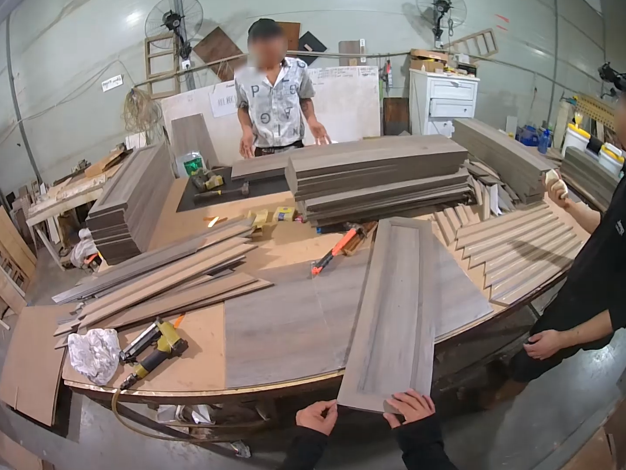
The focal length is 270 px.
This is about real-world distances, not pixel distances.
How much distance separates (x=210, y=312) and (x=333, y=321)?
0.340 meters

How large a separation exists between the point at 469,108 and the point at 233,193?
262.3cm

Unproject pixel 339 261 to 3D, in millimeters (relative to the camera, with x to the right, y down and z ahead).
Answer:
(82, 82, 816)

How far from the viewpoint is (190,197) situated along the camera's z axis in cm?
117.5

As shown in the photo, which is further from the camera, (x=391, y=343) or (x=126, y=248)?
(x=126, y=248)

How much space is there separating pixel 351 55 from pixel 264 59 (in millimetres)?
1564

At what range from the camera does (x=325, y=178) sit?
2.661 ft

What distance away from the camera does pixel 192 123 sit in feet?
7.697

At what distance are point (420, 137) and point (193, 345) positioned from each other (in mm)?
1061

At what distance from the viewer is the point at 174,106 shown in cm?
223.3

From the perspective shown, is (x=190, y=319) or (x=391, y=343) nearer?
(x=391, y=343)

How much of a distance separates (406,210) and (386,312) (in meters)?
0.442

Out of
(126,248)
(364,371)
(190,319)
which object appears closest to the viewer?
(364,371)

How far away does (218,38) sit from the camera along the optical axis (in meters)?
1.901

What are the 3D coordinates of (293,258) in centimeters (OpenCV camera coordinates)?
(-6.2, 7.3, 83.7)

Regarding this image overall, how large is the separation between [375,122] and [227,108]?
1.577 metres

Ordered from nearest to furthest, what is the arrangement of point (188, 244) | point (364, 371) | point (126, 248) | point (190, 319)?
point (364, 371)
point (190, 319)
point (188, 244)
point (126, 248)

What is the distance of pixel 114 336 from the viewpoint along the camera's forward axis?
56.7 centimetres

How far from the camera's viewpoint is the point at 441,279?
71.9 centimetres

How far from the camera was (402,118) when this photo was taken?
2724 mm

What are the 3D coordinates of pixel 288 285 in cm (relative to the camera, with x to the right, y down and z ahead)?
(-6.8, 14.4, 75.1)

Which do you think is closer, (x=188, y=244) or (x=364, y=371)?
(x=364, y=371)

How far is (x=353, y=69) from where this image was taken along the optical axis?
2330mm
